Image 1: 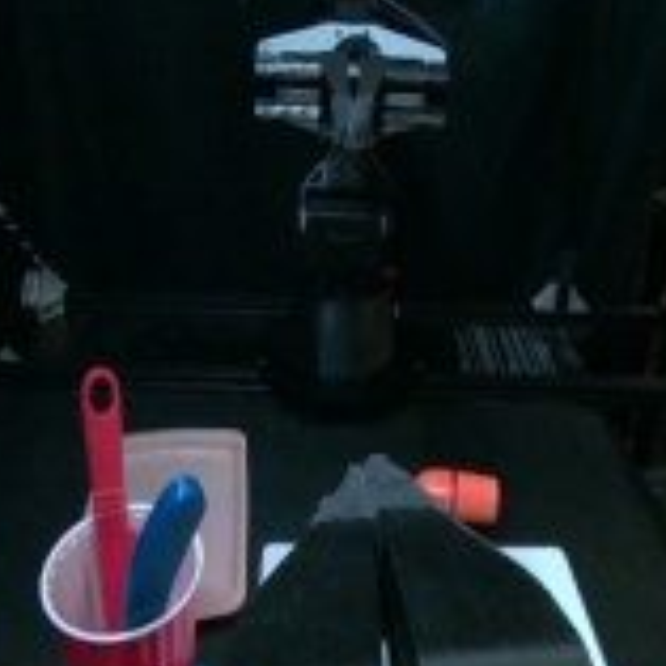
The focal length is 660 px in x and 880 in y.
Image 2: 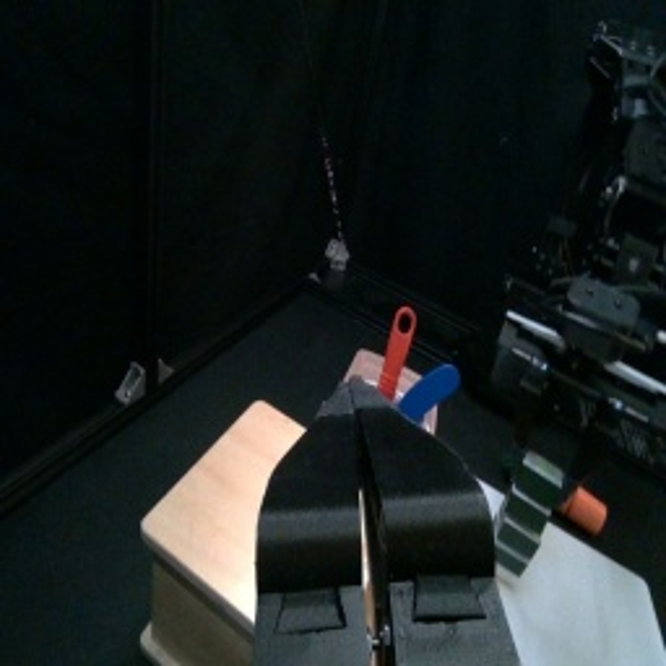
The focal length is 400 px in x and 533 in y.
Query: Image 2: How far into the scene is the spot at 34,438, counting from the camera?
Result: 38 cm
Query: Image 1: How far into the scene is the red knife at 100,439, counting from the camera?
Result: 36 cm
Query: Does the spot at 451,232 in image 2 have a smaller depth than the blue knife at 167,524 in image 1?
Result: No
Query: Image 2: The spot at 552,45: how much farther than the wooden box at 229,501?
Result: 47 cm
